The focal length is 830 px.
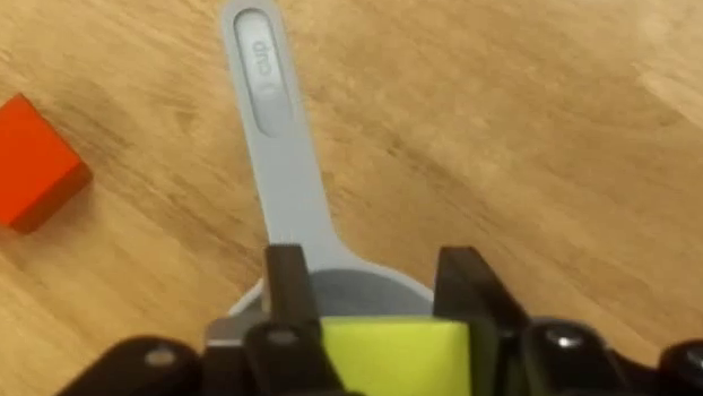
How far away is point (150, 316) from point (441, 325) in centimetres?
16.0

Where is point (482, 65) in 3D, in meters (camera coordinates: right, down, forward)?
(0.047, -0.049, 0.319)

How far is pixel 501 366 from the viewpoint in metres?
0.139

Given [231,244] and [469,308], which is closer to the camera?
[469,308]

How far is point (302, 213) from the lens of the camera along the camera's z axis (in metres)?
0.239

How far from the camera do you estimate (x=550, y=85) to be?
1.057ft

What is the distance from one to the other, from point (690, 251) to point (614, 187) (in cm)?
3.5

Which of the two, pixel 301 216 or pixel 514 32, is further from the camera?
pixel 514 32

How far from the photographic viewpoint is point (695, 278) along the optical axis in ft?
1.050

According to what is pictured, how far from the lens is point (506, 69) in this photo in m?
0.320

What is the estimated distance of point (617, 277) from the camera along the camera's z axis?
316 millimetres

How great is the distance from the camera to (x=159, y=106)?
296mm

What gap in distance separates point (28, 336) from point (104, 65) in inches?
4.01

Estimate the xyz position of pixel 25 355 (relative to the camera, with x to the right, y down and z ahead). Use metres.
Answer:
(-0.114, 0.055, 0.276)

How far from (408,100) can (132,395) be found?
22.1 cm

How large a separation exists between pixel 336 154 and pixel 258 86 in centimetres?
6.6

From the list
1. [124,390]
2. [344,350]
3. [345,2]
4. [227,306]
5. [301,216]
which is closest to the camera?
[124,390]

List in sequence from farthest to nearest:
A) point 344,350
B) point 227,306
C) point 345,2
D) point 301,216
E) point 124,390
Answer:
point 345,2 → point 227,306 → point 301,216 → point 344,350 → point 124,390

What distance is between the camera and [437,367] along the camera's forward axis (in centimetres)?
15.0

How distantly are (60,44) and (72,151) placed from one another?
54 mm

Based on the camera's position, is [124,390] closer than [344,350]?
Yes

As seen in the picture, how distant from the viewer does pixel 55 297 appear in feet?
0.921

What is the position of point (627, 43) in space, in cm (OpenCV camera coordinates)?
(10.1, -5.7, 32.9)
